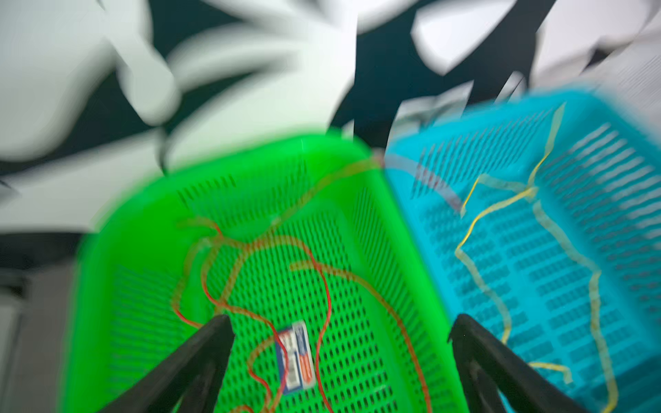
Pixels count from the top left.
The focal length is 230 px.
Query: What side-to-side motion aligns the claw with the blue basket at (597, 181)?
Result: 29.6 centimeters to the right.
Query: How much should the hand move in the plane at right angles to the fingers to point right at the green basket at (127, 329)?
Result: 17.3 centimeters to the left, 8.8 centimeters down.
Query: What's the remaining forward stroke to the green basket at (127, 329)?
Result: 6.2 centimeters.
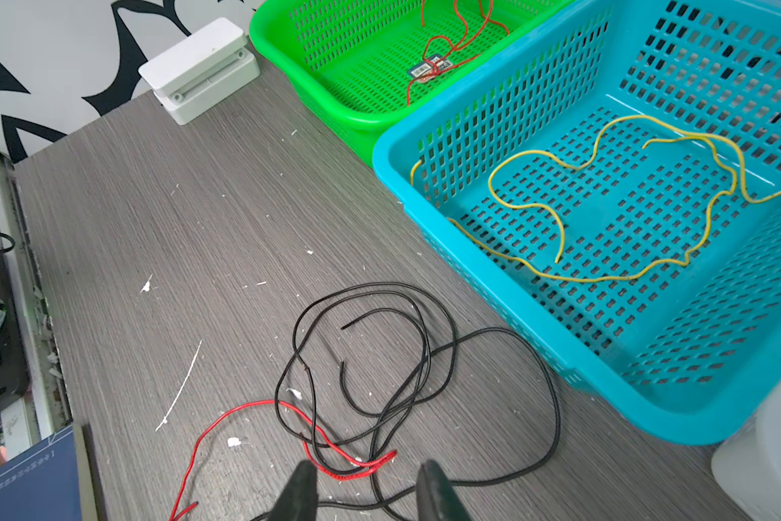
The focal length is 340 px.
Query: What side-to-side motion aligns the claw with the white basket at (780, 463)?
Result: 17.9 centimeters to the right.
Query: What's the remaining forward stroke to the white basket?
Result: 4.1 centimeters.
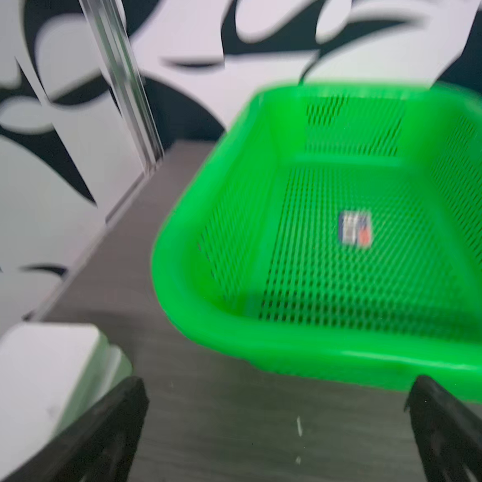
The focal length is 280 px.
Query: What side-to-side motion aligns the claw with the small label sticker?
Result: 9.4 centimeters to the right.
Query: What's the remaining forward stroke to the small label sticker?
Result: 22.9 centimeters.
